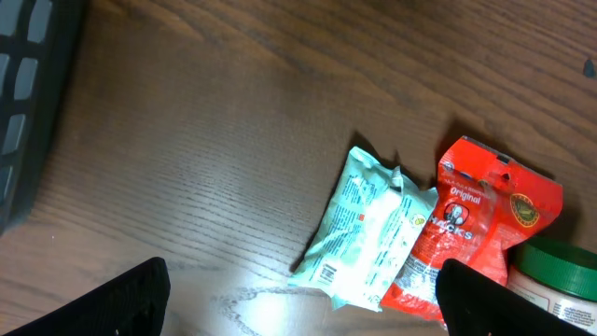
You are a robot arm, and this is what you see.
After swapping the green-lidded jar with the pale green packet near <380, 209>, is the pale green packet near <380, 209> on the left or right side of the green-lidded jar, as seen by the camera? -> Right
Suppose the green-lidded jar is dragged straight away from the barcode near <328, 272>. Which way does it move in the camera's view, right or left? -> Right
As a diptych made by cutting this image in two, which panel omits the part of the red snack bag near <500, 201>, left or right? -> Left
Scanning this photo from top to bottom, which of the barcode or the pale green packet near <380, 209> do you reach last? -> The barcode
